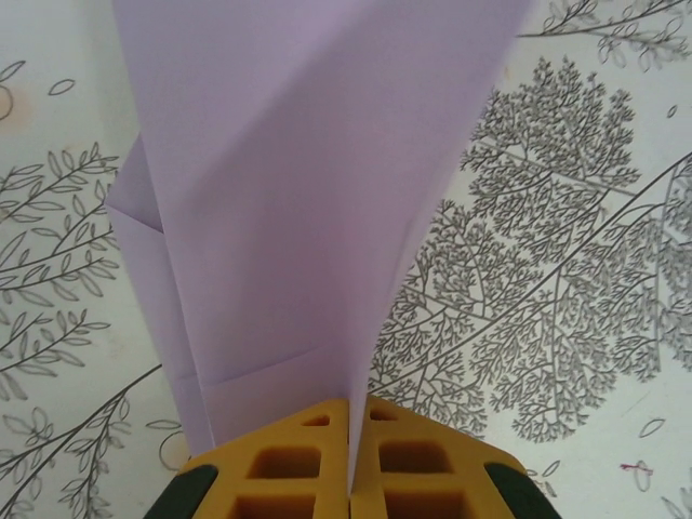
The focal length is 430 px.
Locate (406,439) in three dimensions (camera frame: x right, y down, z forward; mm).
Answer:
(11, 30, 71)

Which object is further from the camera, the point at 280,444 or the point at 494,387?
the point at 494,387

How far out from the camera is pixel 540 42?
111 millimetres

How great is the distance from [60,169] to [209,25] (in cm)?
4.7

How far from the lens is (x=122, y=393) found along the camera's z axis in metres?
0.093

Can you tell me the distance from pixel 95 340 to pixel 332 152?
0.067m

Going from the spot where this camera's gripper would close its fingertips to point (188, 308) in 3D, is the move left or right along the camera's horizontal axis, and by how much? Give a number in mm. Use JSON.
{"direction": "left", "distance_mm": 34}

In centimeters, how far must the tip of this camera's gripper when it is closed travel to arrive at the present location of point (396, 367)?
1.6

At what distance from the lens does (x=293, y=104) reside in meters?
0.094

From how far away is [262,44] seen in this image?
94 mm

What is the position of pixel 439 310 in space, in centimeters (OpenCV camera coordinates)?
(2.4, 1.2, 10.3)

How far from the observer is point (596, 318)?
10.7 centimetres

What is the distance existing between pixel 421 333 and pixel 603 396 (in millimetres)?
50

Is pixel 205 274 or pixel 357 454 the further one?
pixel 205 274

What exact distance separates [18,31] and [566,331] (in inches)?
5.80

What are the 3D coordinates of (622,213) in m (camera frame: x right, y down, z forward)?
(0.073, -0.012, 0.110)

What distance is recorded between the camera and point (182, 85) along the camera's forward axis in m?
0.092

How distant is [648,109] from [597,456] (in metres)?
0.092

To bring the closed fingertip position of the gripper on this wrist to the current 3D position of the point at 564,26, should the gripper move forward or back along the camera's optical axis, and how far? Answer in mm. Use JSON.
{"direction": "forward", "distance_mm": 18}

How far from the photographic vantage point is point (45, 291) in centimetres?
9.3

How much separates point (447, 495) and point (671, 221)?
10.0cm

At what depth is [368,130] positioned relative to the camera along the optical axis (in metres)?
0.099

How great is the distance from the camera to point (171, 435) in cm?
9.4

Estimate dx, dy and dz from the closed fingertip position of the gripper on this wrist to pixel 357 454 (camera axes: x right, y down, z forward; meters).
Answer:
(0.001, -0.004, -0.027)
